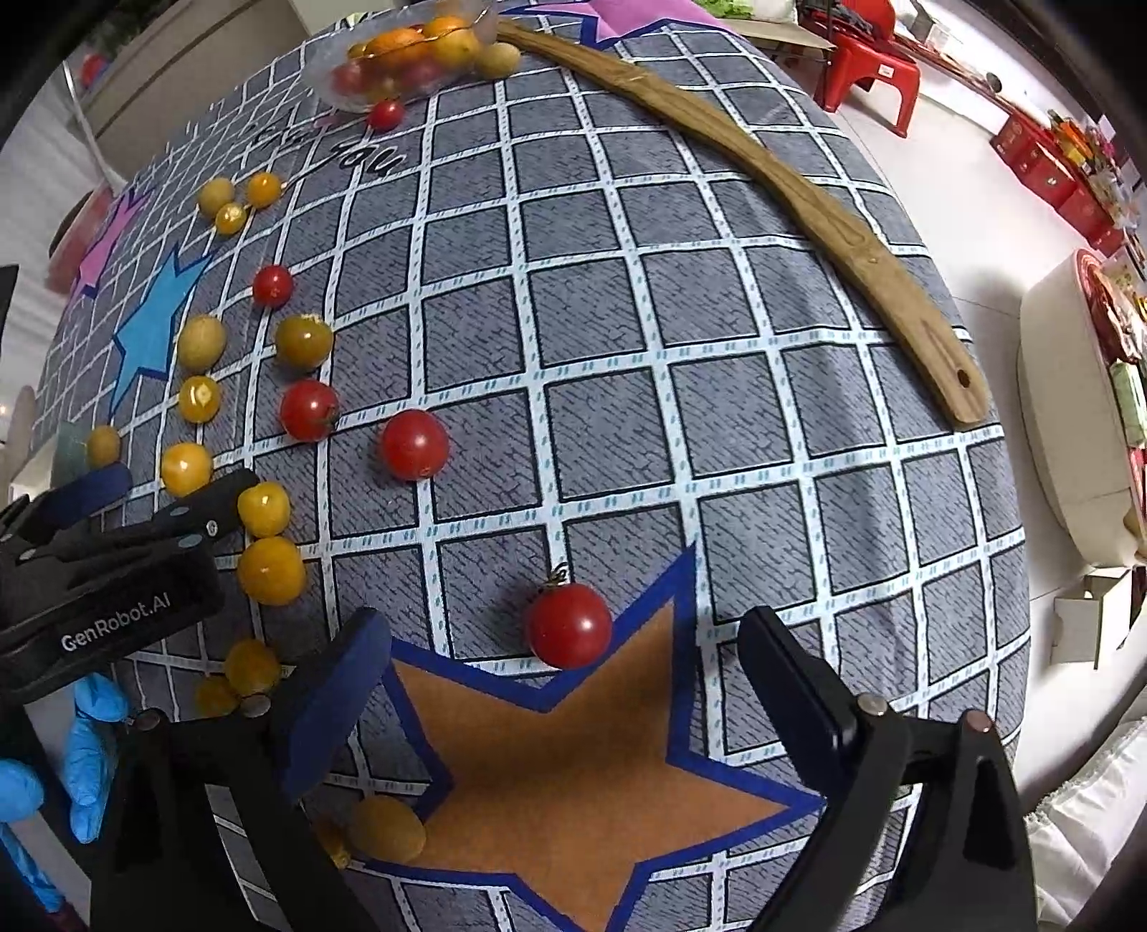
**Any idea how far the red cherry tomato at <412, 441> is from the long wooden strip at <897, 296> in cm?**
Somewhere around 17.8 centimetres.

**What's the actual width across the red cherry tomato at <412, 441> in cm?**
I'd estimate 2.0 centimetres.

